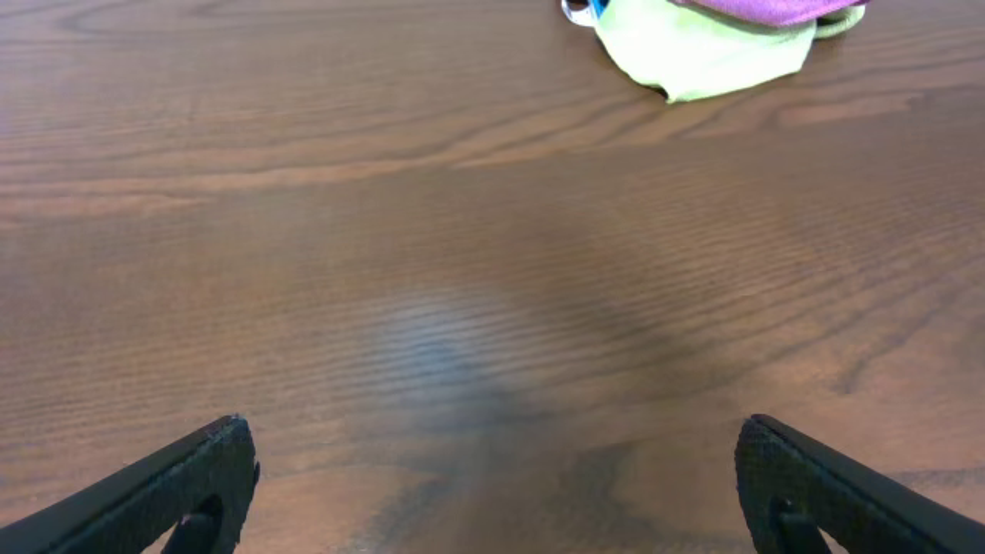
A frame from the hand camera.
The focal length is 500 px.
1. what's the side-to-side gap from the fingers to the cloth at (688, 51)
In cm, please.
right: 14.5
2. How much does the wrist need to advance for the fingertips to be even with the cloth at (688, 51) (cm)? Number only.
32.8
3. I'm the arm. In my wrist camera, how far is the cloth at (688, 51) above or below where I'm pointing (cm)?
up: 6.9
